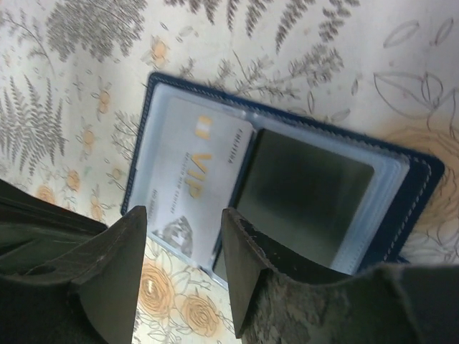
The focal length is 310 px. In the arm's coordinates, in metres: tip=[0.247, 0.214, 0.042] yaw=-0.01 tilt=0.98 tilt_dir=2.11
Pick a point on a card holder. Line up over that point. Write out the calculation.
Card holder: pixel (322, 183)
Going straight down, the gripper lands at: (213, 205)
Error right in the image ≈ 0.056 m
Error up in the image ≈ 0.016 m
Image right, in the arm's axes = (cos(yaw), sin(yaw)) = (cos(-0.01), sin(-0.01)) = (1.000, -0.010)
Image up, in the arm's axes = (-sin(yaw), cos(yaw)) = (0.010, 1.000)
Move = error right × image right + error up × image up = 0.056 × (1.000, -0.010) + 0.016 × (0.010, 1.000) = (0.056, 0.015) m
Goal = tip + move = (0.247, 0.214) + (0.056, 0.015) = (0.303, 0.229) m
Distance to move = √(0.056² + 0.015²) = 0.058 m
Already lined up (within 0.02 m)? 0.058 ≥ 0.02, so no
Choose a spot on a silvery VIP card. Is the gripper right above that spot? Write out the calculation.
Silvery VIP card: pixel (206, 136)
Going straight down, the gripper lands at: (213, 205)
Error right in the image ≈ -0.003 m
Error up in the image ≈ 0.037 m
Image right, in the arm's axes = (cos(yaw), sin(yaw)) = (cos(-0.01), sin(-0.01)) = (1.000, -0.010)
Image up, in the arm's axes = (-sin(yaw), cos(yaw)) = (0.010, 1.000)
Move = error right × image right + error up × image up = -0.003 × (1.000, -0.010) + 0.037 × (0.010, 1.000) = (-0.003, 0.037) m
Goal = tip + move = (0.247, 0.214) + (-0.003, 0.037) = (0.244, 0.251) m
Distance to move = √((-0.003)² + 0.037²) = 0.037 m
Lined up (within 0.02 m)? 0.037 ≥ 0.02, so no
